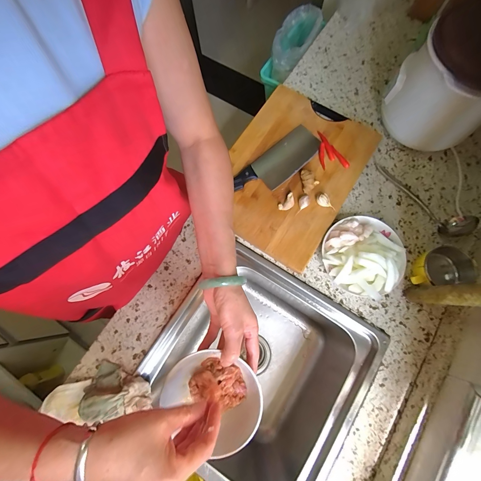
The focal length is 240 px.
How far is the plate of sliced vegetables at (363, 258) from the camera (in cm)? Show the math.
Edge pixels: (321, 259), (406, 259)
Real size: about 17.9 cm
Apparent size = 406 - 321 = 85 px
Distance from the camera = focal length * real size / apparent size = 240 * 17.9 / 85 = 50.5 cm
